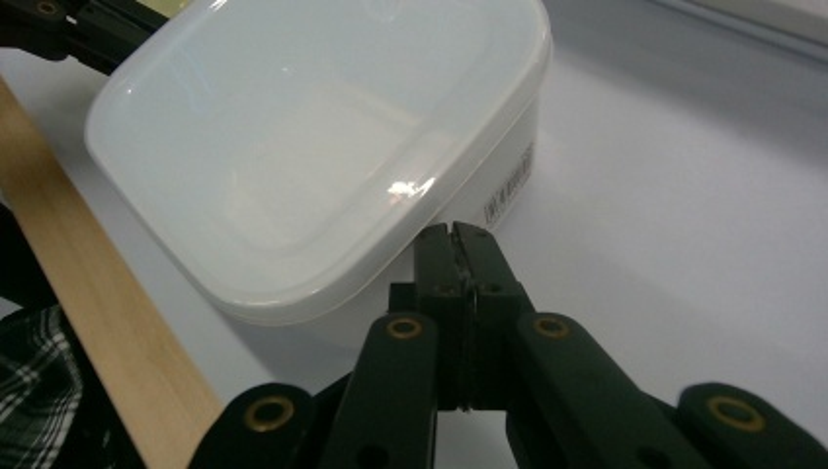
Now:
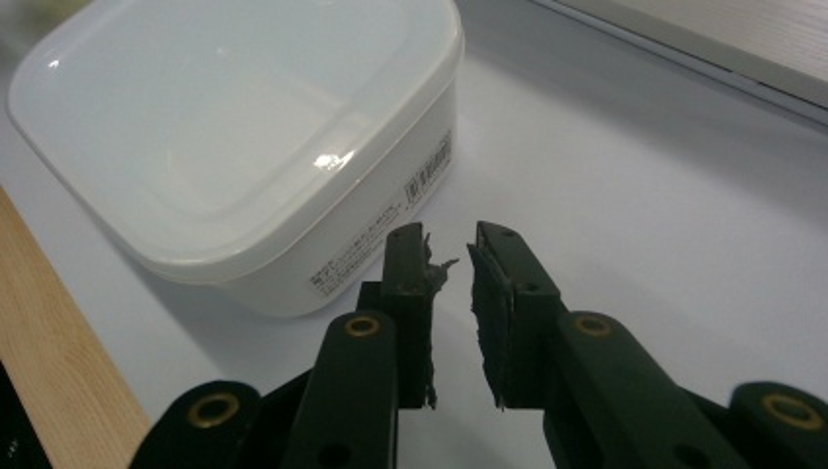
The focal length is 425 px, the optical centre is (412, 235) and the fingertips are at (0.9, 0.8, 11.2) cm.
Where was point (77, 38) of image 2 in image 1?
[150, 63]
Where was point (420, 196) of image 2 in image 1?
[499, 215]
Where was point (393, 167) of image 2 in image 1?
[474, 188]
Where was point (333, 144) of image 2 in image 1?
[412, 167]
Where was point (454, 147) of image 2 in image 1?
[534, 158]
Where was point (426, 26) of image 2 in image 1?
[515, 31]
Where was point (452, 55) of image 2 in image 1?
[540, 61]
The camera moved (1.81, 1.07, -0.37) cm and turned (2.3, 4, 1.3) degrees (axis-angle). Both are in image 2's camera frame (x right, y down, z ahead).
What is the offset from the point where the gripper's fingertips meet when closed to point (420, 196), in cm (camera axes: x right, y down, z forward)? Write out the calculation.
Same point in image 1: (499, 215)
Lens distortion: small
Corrected for the turn = (499, 215) rotated by (-2.3, -4, -1.3) degrees = (468, 231)
Shift in x = 468 - 420 = 48 px
Pixels from centre = 468 - 412 = 56 px
Depth = (focal length * move right - pixels from centre * move ahead) / shift = (425 * 1.81 - 56 * (-0.37)) / 48 = (769.25 - (-20.72)) / 48 = 789.97 / 48 = 16.5 cm
Right of the camera = (x - centre x) * depth / focal length = (420 - 412) * 16.5 / 425 = 0.3 cm
Down from the camera = (y - centre y) * depth / focal length = (196 - 235) * 16.5 / 425 = -1.5 cm
From the fingertips = (right, down, depth) - fingertips = (0.3, -1.5, 16.5) - (0.9, 0.8, 11.2) = (-0.6, -2.3, 5.3) cm
Between the fingers? no
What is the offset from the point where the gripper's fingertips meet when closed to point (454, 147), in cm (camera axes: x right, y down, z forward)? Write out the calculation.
Same point in image 1: (534, 158)
Lens distortion: small
Corrected for the turn = (534, 158) rotated by (-2.3, -4, -1.3) degrees = (500, 174)
Shift in x = 500 - 454 = 46 px
Pixels from centre = 500 - 412 = 88 px
Depth = (focal length * move right - pixels from centre * move ahead) / shift = (425 * 1.81 - 88 * (-0.37)) / 46 = (769.25 - (-32.56)) / 46 = 801.81 / 46 = 17.4 cm
Right of the camera = (x - centre x) * depth / focal length = (454 - 412) * 17.4 / 425 = 1.7 cm
Down from the camera = (y - centre y) * depth / focal length = (147 - 235) * 17.4 / 425 = -3.6 cm
From the fingertips = (right, down, depth) - fingertips = (1.7, -3.6, 17.4) - (0.9, 0.8, 11.2) = (0.8, -4.4, 6.2) cm
Between the fingers? no
